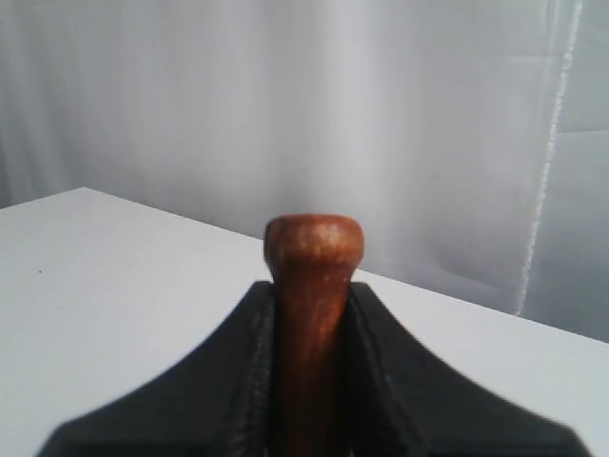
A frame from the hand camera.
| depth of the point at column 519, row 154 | 468 mm |
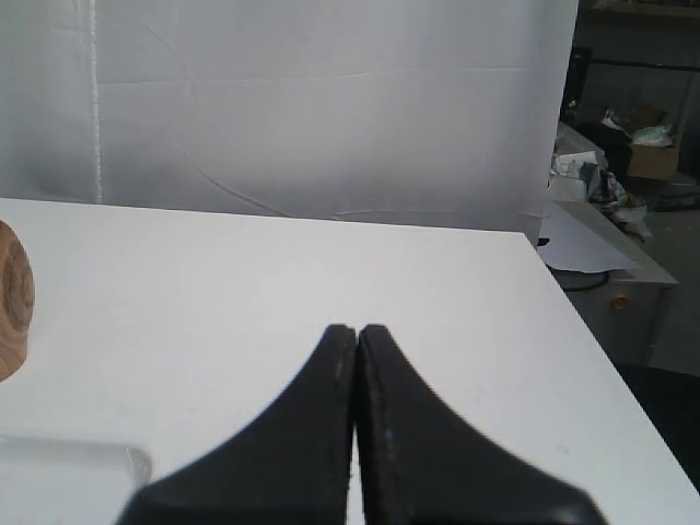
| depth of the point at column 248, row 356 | 455 mm |
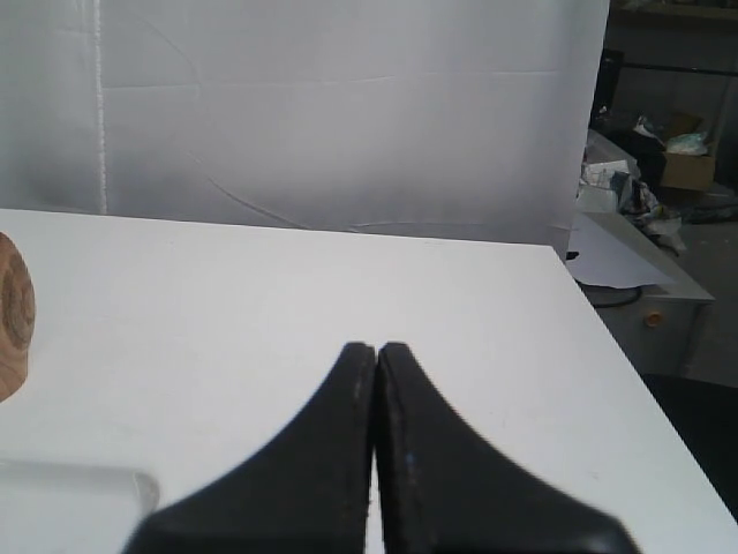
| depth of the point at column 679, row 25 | 3254 mm |
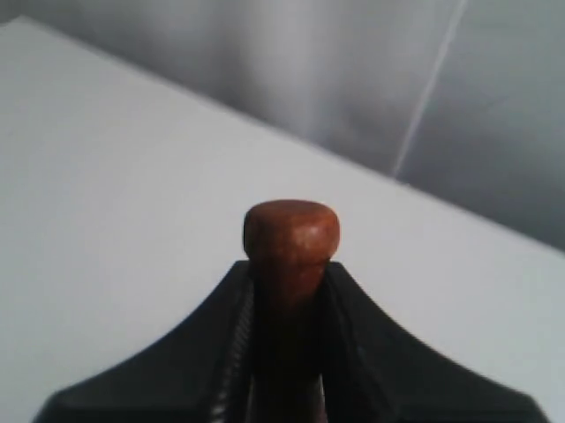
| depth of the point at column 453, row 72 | 530 mm |
